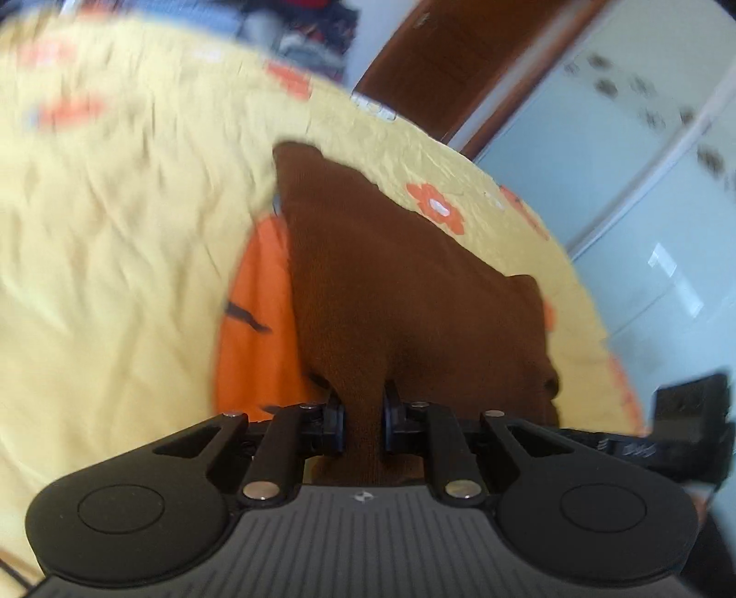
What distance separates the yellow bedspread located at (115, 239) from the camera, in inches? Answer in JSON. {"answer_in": 6.1}
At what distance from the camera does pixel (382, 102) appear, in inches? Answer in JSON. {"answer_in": 86.3}
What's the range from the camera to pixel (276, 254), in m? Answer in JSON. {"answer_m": 0.217}
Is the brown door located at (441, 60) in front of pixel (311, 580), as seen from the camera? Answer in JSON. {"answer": false}
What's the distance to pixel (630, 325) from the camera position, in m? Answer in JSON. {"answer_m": 0.727}
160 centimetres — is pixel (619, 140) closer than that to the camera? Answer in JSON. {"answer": true}
